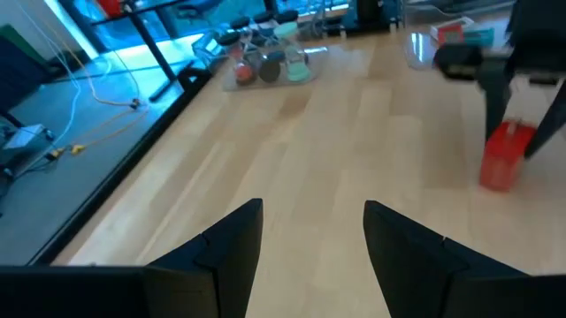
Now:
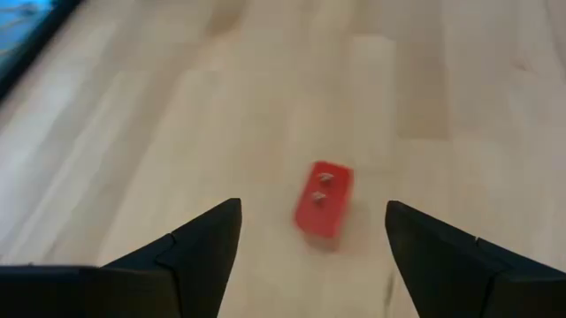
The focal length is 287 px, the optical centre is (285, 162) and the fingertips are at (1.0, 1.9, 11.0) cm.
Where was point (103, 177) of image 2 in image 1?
[200, 216]
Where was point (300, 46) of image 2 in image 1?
[350, 124]
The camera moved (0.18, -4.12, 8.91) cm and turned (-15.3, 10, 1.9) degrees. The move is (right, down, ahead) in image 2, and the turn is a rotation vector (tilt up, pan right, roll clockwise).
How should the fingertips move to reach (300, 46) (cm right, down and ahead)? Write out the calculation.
Match in image 1: (350, 124)
Lens distortion: small
Corrected for the turn = (350, 124) rotated by (15.3, -10, -1.9) degrees = (299, 41)
Disparity in y = 41 - 46 = -5 px, too small to triangulate
Depth ≈ 33.1 cm
Right of the camera = (x - centre x) × depth / focal length = (300 - 285) × 33.1 / 287 = 1.7 cm
Down from the camera = (y - centre y) × depth / focal length = (46 - 162) × 33.1 / 287 = -13.4 cm
From the fingertips = (right, down, depth) - fingertips = (1.7, -13.4, 33.1) - (1.0, 1.9, 11.0) = (0.7, -15.3, 22.1) cm
If I closed now, would that point be between the fingertips? no
